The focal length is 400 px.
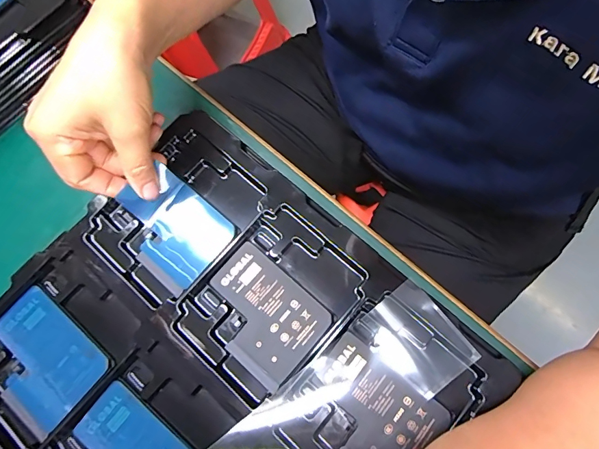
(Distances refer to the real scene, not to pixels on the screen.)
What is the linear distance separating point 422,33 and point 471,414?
0.785ft

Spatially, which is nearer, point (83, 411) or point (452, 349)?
point (452, 349)

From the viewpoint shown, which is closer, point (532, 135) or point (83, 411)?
point (532, 135)

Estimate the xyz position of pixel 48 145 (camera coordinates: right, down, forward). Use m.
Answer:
(-0.159, -0.051, 0.275)

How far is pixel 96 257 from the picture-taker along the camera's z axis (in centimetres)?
32.3

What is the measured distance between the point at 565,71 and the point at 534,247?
0.30m

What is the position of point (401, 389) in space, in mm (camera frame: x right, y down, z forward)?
(68, 109, 264)

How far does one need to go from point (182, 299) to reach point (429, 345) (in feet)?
0.58

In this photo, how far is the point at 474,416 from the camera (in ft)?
0.81

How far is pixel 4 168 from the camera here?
39.3 cm

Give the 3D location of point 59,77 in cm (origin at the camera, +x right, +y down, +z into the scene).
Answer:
(-15.2, -9.4, 27.5)

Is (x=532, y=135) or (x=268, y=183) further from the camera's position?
(x=268, y=183)

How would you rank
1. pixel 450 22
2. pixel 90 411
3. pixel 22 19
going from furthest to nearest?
pixel 22 19 > pixel 90 411 > pixel 450 22

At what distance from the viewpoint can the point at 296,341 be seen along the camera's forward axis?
0.931 feet

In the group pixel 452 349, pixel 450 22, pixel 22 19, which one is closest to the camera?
pixel 450 22

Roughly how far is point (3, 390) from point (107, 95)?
0.723ft

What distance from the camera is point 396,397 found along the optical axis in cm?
26.3

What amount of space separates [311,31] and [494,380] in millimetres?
488

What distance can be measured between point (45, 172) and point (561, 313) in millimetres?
1037

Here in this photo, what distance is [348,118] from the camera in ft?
1.35

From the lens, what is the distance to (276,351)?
28.4 cm

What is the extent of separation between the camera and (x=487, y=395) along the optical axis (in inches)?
9.71

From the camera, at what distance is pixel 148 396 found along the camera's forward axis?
29.2 cm
